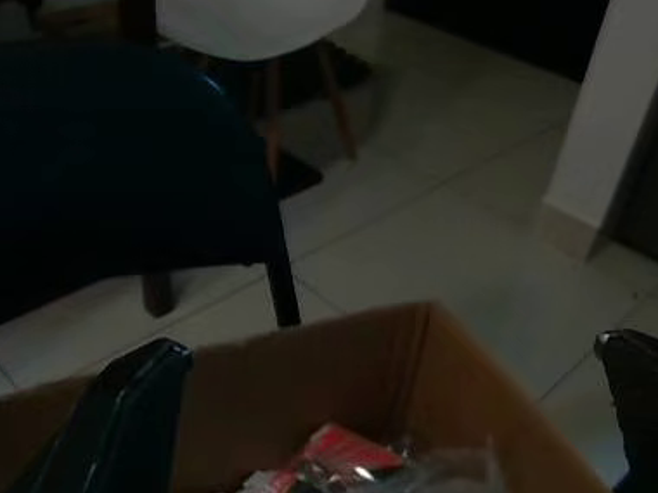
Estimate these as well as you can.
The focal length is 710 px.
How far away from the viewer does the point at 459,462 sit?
19.2 in
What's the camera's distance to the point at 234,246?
22.0 in
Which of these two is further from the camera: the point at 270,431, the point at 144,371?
the point at 270,431
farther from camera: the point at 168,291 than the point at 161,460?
yes
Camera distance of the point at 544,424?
18.0 in
